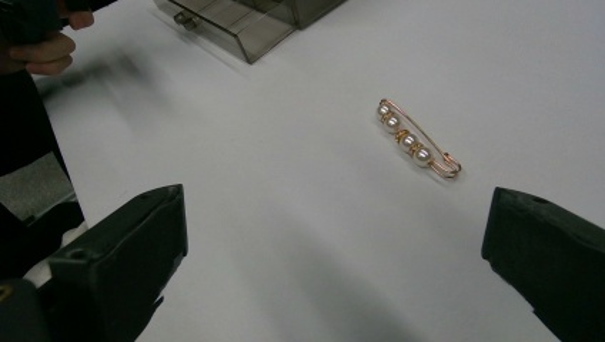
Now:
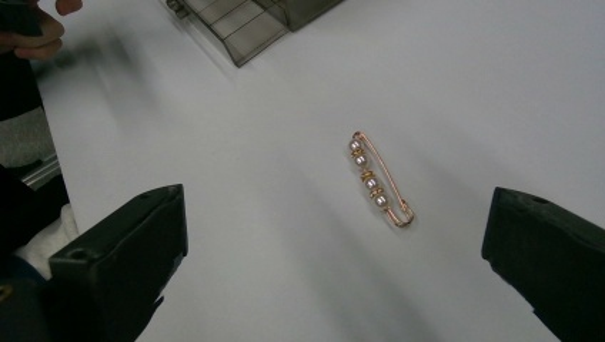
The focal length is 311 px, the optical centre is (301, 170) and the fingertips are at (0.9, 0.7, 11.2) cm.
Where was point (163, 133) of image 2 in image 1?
[177, 129]
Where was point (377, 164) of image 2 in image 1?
[409, 125]
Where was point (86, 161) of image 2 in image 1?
[97, 165]
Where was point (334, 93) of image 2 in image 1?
[352, 72]
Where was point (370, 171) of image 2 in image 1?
[405, 130]
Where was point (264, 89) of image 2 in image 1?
[279, 78]
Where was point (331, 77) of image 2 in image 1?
[346, 60]
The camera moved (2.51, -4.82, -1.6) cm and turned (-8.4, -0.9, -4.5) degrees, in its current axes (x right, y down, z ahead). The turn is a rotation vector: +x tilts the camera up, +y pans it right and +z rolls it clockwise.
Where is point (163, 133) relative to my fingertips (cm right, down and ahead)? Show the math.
In image 1: (177, 129)
Lens distortion: small
Corrected for the turn = (177, 129) rotated by (8.4, 0.9, 4.5) degrees = (184, 72)
Parallax in y = 72 − 133 = -61 px
Pixels from centre = 72 − 170 = -98 px
Depth = (focal length × move down − pixels from centre × move ahead) / parallax = (311 × (-4.82) − (-98) × (-1.6)) / (-61) = (-1499.02 − 156.8) / (-61) = -1655.82 / (-61) = 27.1 cm
Right of the camera = (x − centre x) × depth / focal length = (163 − 301) × 27.1 / 311 = -12.0 cm
Down from the camera = (y − centre y) × depth / focal length = (133 − 170) × 27.1 / 311 = -3.2 cm
From the fingertips = (right, down, depth) − fingertips = (-12.0, -3.2, 27.1) − (0.9, 0.7, 11.2) = (-12.9, -3.9, 15.9) cm
If I closed now, would that point be between the fingertips? no
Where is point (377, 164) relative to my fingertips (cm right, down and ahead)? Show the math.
In image 1: (409, 125)
Lens distortion: small
Corrected for the turn = (409, 125) rotated by (8.4, 0.9, 4.5) degrees = (423, 86)
Parallax in y = 86 − 164 = -78 px
Pixels from centre = 86 − 170 = -84 px
Depth = (focal length × move down − pixels from centre × move ahead) / parallax = (311 × (-4.82) − (-84) × (-1.6)) / (-78) = (-1499.02 − 134.4) / (-78) = -1633.42 / (-78) = 20.9 cm
Right of the camera = (x − centre x) × depth / focal length = (377 − 301) × 20.9 / 311 = 5.1 cm
Down from the camera = (y − centre y) × depth / focal length = (164 − 170) × 20.9 / 311 = -0.4 cm
From the fingertips = (right, down, depth) − fingertips = (5.1, -0.4, 20.9) − (0.9, 0.7, 11.2) = (4.2, -1.1, 9.7) cm
If I closed now, would that point be between the fingertips? no
